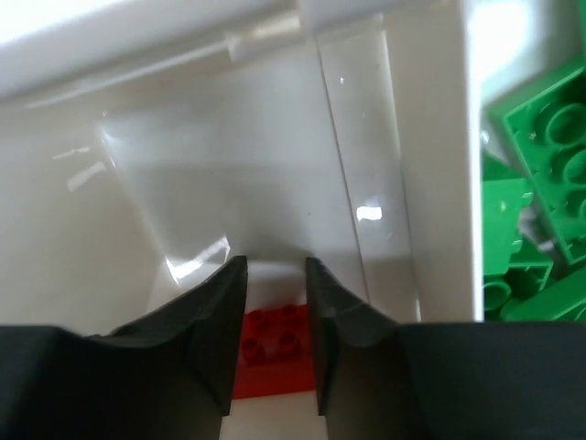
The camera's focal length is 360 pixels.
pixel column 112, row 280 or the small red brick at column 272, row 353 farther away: The small red brick at column 272, row 353.
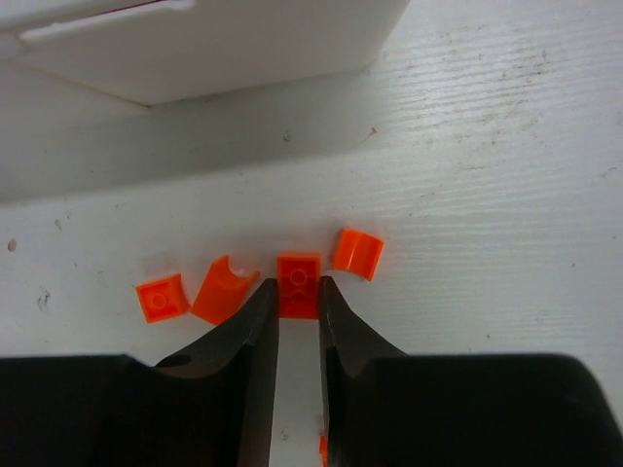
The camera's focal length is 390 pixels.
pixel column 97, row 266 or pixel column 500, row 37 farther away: Pixel column 97, row 266.
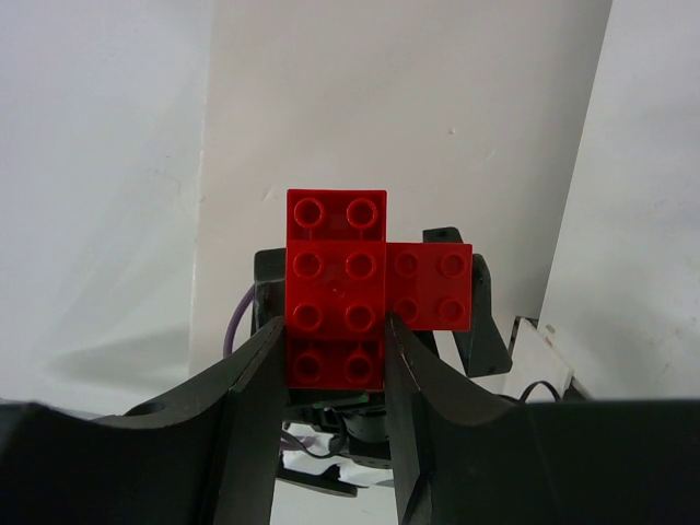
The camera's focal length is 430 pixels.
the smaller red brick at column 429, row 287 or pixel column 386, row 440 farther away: Pixel column 386, row 440.
